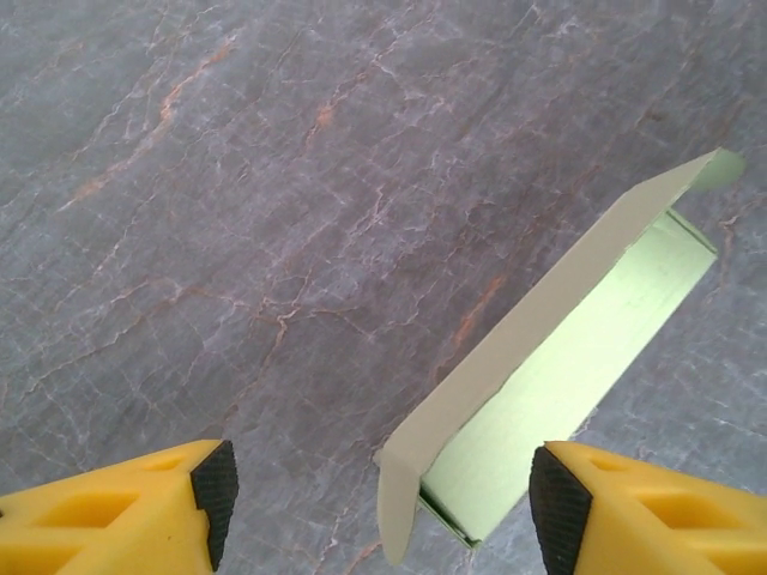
The remaining forward travel before the fingers are even with the box at pixel column 563, row 347 is 3 inches.
To reach the box at pixel column 563, row 347, the hand has to go right.
